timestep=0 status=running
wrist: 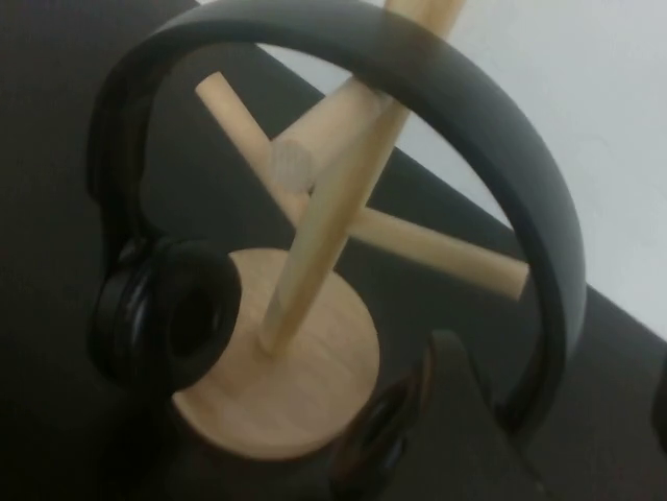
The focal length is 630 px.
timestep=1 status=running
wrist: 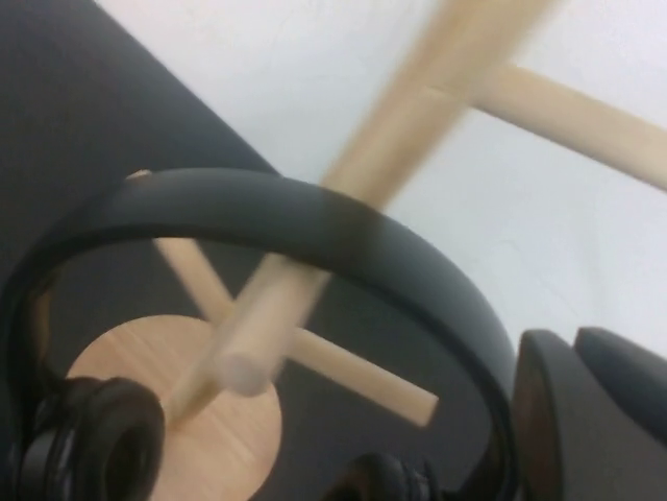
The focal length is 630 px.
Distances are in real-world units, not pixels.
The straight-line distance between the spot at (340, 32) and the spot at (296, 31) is 42mm.
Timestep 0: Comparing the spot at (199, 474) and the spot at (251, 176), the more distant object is the spot at (251, 176).
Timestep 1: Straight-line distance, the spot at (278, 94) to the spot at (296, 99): 19mm.
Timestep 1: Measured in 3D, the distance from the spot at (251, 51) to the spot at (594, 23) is 271mm.
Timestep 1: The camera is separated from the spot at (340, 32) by 485mm.
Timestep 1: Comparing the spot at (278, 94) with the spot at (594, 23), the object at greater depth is the spot at (278, 94).
